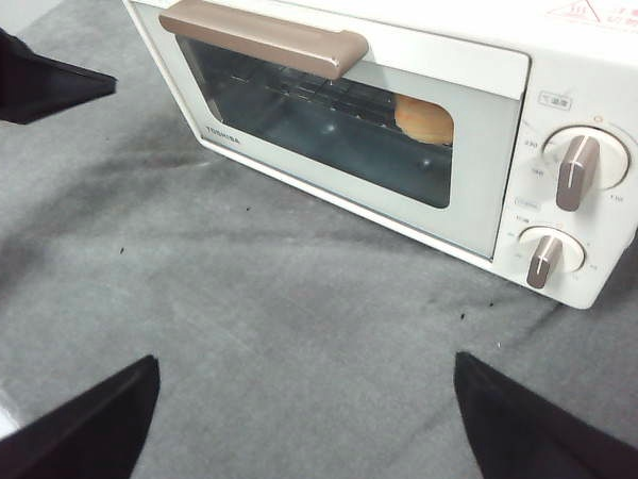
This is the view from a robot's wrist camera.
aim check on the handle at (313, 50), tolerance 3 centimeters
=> no
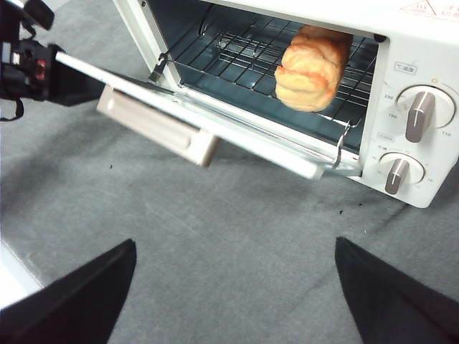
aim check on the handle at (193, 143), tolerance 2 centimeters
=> no
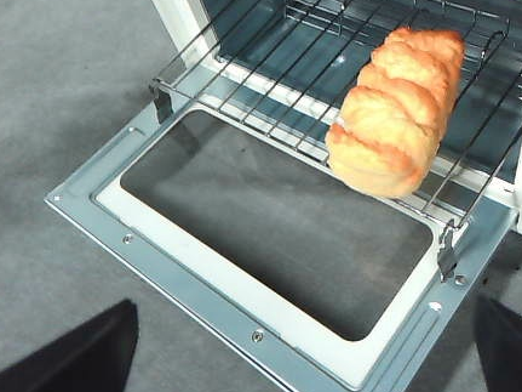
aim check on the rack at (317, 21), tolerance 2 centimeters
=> no
